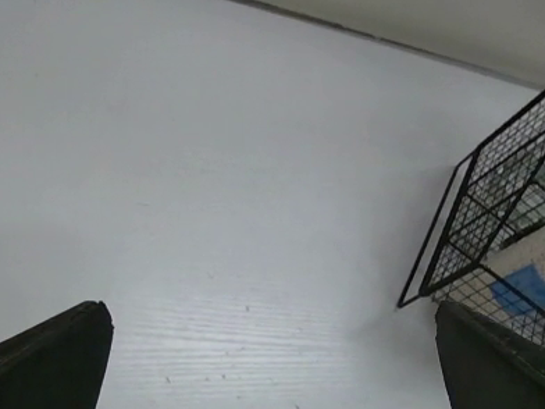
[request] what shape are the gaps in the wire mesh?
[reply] diamond-shaped
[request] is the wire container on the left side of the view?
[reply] no, it's over on the right side.
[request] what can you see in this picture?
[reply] a wire mesh basket with a pale and blue item inside, a whitish surface, and two dark gripper fingers.
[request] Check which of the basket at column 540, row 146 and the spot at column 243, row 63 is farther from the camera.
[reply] the spot at column 243, row 63
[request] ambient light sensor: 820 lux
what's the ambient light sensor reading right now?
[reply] 820 lux
